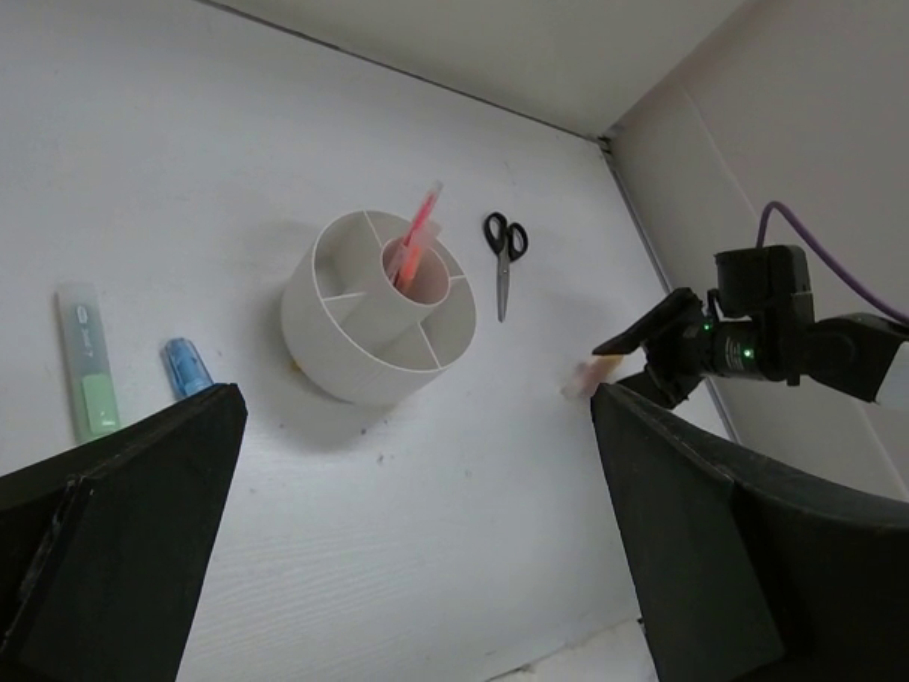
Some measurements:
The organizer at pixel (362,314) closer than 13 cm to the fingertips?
no
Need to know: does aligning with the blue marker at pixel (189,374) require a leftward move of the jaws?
yes
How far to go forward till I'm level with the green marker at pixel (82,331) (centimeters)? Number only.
16.6
